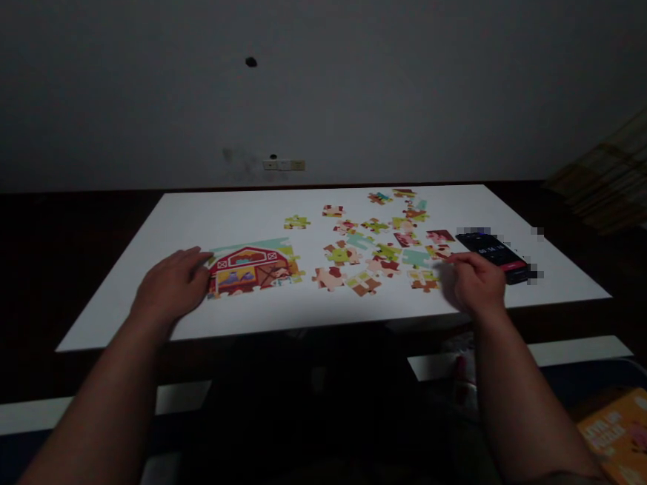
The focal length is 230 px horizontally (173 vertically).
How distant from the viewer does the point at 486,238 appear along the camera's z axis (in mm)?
483

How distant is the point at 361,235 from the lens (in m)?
0.494

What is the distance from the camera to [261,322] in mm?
363

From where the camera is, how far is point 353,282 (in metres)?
0.417

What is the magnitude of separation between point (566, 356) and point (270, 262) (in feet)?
2.740

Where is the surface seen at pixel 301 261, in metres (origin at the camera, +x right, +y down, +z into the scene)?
(-0.042, 0.047, 0.450)

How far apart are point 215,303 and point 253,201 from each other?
368 mm

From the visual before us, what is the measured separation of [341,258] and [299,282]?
0.334ft

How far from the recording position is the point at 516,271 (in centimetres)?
42.3

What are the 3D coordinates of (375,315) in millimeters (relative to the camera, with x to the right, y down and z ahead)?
(84, 156, 373)

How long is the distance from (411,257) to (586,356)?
64.7 cm

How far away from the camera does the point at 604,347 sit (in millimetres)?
613

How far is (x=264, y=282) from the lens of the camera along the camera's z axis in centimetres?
41.9

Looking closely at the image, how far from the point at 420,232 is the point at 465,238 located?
0.320 ft

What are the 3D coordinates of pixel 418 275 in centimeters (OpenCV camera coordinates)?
(18.0, 8.2, 42.6)

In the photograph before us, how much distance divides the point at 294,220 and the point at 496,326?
0.435 m

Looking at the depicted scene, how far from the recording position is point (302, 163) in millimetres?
1355

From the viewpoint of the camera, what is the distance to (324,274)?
0.429m
